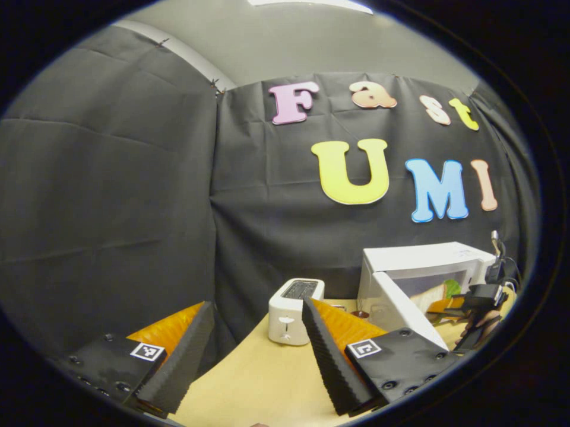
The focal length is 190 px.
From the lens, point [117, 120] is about 16.1 inches away.
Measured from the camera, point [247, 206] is 34.0 inches away.
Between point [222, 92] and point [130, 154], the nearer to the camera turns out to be point [130, 154].
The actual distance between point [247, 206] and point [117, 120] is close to 28.4 inches.
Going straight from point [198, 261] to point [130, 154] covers 22.9 inches.
